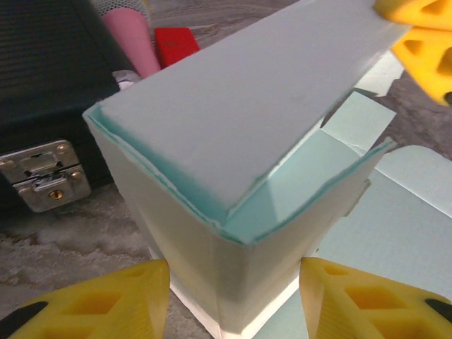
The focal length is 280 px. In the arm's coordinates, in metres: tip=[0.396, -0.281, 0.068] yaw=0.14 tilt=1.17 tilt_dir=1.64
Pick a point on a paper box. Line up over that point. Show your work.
Paper box: pixel (234, 121)
Where the gripper would land: (233, 274)
Offset right in the image ≈ -0.009 m
Offset up in the image ≈ 0.010 m
Image right, in the arm's axes = (cos(yaw), sin(yaw)) = (cos(0.14), sin(0.14)) = (0.990, 0.140)
Image up, in the arm's axes = (-sin(yaw), cos(yaw)) = (-0.140, 0.990)
Move = offset right × image right + offset up × image up = -0.009 × (0.990, 0.140) + 0.010 × (-0.140, 0.990) = (-0.010, 0.009) m
Goal = tip + move = (0.396, -0.281) + (-0.010, 0.009) = (0.386, -0.272) m
Distance to move = √((-0.010)² + 0.009²) = 0.013 m
Lined up before moving (within 0.02 m)? 0.013 < 0.02, so yes
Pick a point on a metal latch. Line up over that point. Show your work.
Metal latch: pixel (46, 180)
Where the gripper would land: (233, 274)
Offset right in the image ≈ -0.079 m
Offset up in the image ≈ 0.039 m
Image right, in the arm's axes = (cos(yaw), sin(yaw)) = (cos(0.14), sin(0.14)) = (0.990, 0.140)
Image up, in the arm's axes = (-sin(yaw), cos(yaw)) = (-0.140, 0.990)
Move = offset right × image right + offset up × image up = -0.079 × (0.990, 0.140) + 0.039 × (-0.140, 0.990) = (-0.084, 0.028) m
Goal = tip + move = (0.396, -0.281) + (-0.084, 0.028) = (0.312, -0.253) m
Distance to move = √((-0.084)² + 0.028²) = 0.089 m
Lined up before moving (within 0.02 m)? 0.089 ≥ 0.02, so no
